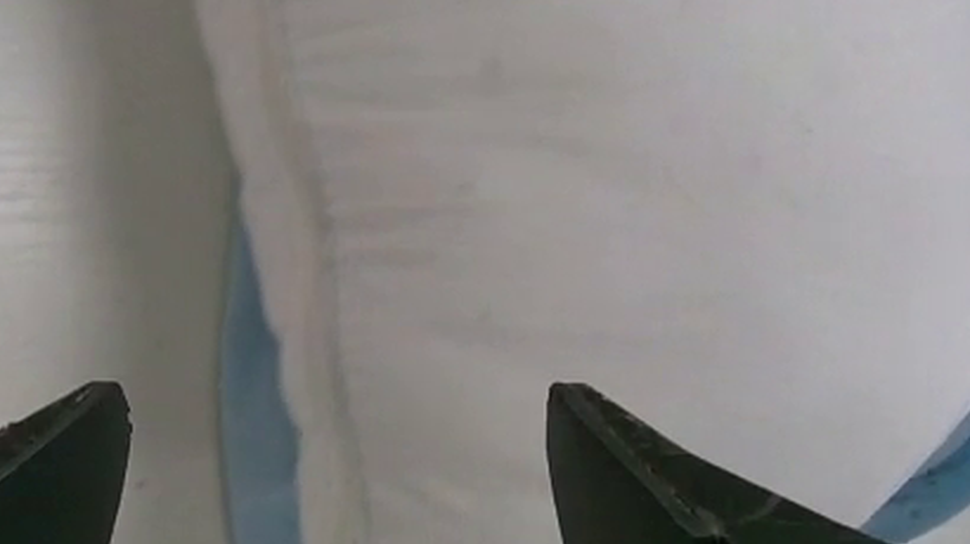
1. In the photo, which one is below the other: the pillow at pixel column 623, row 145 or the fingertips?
The fingertips
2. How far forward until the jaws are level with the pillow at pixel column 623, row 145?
Approx. 0.098 m
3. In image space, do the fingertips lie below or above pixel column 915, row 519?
Above
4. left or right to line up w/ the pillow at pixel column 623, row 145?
Right
